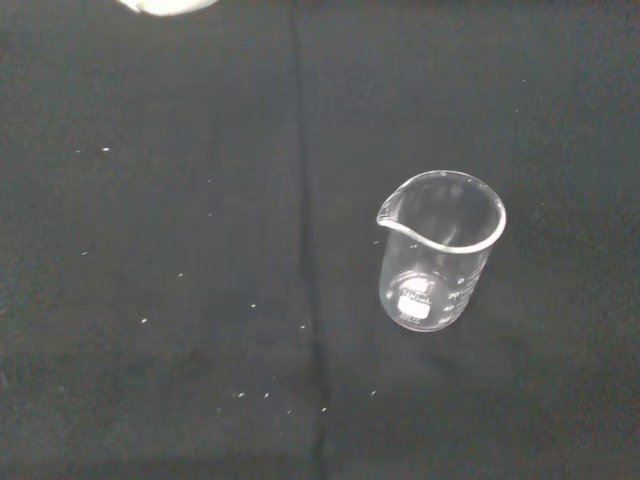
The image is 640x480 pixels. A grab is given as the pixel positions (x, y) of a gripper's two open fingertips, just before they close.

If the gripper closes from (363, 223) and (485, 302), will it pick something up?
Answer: Yes

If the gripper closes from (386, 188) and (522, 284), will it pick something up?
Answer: Yes

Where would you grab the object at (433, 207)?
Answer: [[360, 219], [509, 268]]

